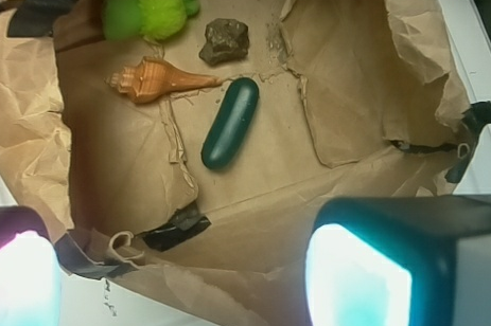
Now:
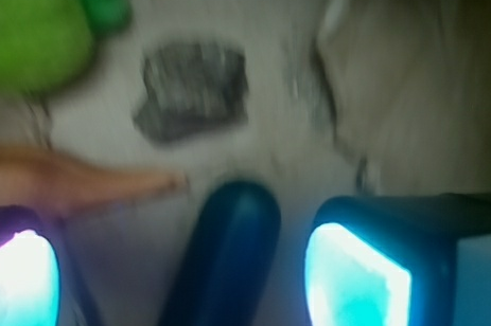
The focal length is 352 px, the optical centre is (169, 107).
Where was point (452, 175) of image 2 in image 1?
[346, 87]
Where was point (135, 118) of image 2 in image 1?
[199, 53]
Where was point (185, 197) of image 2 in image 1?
[219, 88]
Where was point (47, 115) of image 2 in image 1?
[163, 50]
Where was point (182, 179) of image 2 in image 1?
[219, 81]
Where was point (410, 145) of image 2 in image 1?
[325, 72]
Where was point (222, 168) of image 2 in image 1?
[236, 77]
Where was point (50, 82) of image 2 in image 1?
[169, 33]
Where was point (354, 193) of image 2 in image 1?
[296, 91]
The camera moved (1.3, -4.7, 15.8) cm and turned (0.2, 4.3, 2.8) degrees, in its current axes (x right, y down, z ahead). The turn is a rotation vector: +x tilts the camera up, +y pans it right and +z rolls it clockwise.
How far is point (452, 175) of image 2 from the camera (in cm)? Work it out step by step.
Match in image 1: (346, 87)
Lens distortion: too large to triangulate
Depth ≈ 12.1 cm
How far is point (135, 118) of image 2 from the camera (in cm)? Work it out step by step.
Match in image 1: (199, 53)
Lens distortion: small
Without the rotation = (199, 53) rotated by (-0.2, -4.3, -2.8) degrees = (170, 54)
Parallax in y = 54 - 118 = -64 px
Pixels from centre = 54 - 107 = -53 px
Depth = (focal length · move down - pixels from centre · move ahead) / parallax = (352 · (-4.7) - (-53) · 15.8) / (-64) = (-1654.4 - (-837.4)) / (-64) = -817 / (-64) = 12.8 cm
